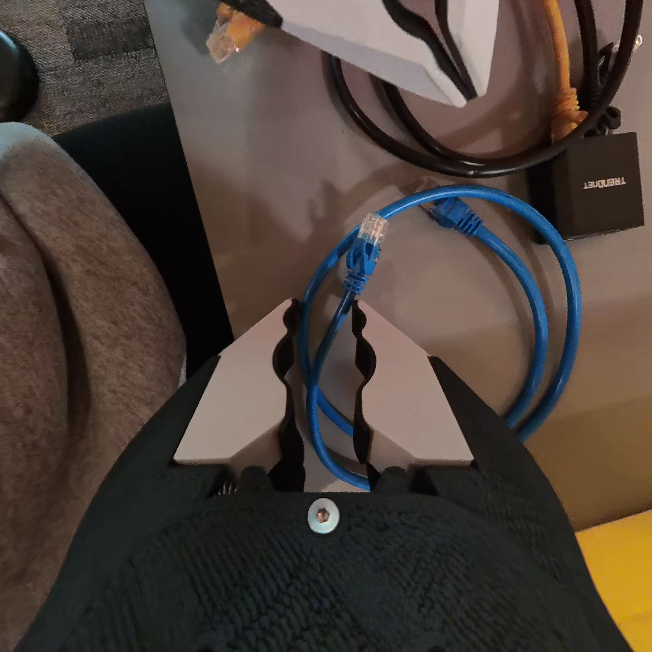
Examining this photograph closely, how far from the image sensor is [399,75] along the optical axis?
8.7 centimetres

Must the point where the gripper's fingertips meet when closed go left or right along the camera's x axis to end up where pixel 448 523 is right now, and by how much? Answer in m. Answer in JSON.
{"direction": "right", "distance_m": 0.022}

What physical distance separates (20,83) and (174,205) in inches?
37.55

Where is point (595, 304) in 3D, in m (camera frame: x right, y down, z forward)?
(0.174, -0.014, 0.176)

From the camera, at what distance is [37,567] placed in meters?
0.130

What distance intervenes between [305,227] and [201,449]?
4.97 inches

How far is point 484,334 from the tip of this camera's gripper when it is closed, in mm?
102

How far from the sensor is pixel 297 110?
0.153m

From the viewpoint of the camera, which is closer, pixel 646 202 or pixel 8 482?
pixel 8 482

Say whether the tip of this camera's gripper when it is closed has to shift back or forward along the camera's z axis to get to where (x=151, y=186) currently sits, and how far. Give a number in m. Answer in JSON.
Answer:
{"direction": "forward", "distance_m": 0.046}

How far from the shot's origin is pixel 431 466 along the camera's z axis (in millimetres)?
62

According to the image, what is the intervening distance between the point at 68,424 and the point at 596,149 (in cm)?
32.3

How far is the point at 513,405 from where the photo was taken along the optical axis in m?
0.174

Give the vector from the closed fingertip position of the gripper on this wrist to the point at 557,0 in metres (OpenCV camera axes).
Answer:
(0.139, -0.182, 0.011)

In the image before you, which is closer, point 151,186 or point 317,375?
point 317,375

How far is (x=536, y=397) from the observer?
6.91 inches

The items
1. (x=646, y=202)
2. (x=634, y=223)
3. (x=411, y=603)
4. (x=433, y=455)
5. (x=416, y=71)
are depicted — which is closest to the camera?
(x=411, y=603)

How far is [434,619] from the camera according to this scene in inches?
1.54

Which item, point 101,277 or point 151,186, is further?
point 151,186

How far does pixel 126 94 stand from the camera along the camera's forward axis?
2.436ft

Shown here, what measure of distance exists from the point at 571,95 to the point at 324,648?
247 mm

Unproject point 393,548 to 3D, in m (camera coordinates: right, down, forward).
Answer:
(0.011, 0.037, 0.046)

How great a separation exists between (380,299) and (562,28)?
0.179m

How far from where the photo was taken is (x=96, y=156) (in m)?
0.203

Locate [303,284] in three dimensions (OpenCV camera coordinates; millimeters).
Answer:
(-13, -24, 157)

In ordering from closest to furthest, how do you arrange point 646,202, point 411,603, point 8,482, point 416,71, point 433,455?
point 411,603 < point 433,455 < point 416,71 < point 8,482 < point 646,202
